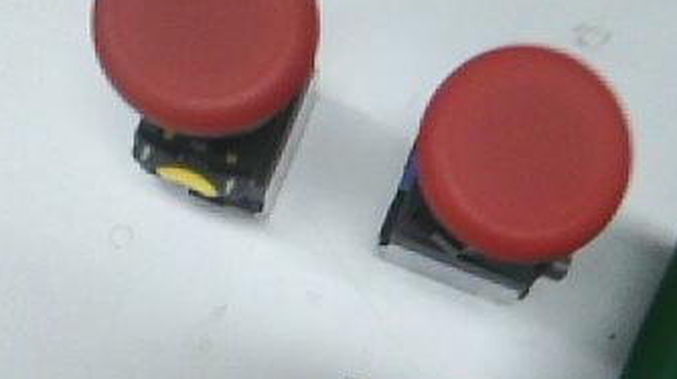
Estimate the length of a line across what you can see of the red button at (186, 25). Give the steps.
True size ≈ 3.8 cm
Endpoints: (94, 25), (317, 25)
Size in pixels = 317 − 94 = 223 px
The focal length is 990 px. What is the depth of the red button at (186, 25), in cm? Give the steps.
Depth = focal length × true size / size in pixels = 990 × 3.8 / 223 = 16.9 cm
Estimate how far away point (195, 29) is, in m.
0.170
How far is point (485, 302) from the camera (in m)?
0.245
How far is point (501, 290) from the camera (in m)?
0.226
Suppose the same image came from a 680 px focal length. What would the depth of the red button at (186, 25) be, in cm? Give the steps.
Depth = focal length × true size / size in pixels = 680 × 3.8 / 223 = 11.6 cm
